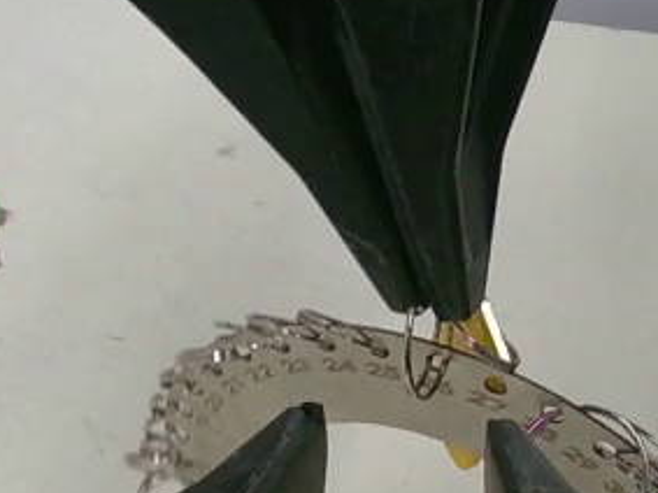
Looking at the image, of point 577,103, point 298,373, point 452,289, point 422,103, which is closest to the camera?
point 422,103

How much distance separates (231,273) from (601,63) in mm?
281

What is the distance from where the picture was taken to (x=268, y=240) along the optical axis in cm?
50.0

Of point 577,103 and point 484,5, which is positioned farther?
point 577,103

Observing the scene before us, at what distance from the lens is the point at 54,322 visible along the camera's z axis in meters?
0.473

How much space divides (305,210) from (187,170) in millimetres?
80

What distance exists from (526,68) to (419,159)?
0.036 m

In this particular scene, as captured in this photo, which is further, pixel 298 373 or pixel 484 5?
pixel 298 373

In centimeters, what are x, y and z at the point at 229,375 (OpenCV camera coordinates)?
(-2.0, 2.7, 19.0)

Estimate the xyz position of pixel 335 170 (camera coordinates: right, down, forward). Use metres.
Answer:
(0.001, -0.010, 0.127)

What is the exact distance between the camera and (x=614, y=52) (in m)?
0.595

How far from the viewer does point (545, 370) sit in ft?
1.381

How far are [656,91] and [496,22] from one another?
0.482 m

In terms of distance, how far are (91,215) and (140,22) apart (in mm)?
195

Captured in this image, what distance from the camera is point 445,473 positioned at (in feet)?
1.272

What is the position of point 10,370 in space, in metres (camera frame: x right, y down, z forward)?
(-0.152, 0.060, 0.453)

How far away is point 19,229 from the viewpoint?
0.525 meters

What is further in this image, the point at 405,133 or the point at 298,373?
the point at 298,373

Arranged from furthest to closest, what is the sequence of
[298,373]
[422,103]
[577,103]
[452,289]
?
[577,103], [298,373], [452,289], [422,103]

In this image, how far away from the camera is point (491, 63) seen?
0.126 meters

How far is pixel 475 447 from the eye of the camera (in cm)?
17.2

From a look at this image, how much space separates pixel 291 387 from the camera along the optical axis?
0.606ft

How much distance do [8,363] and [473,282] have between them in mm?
364
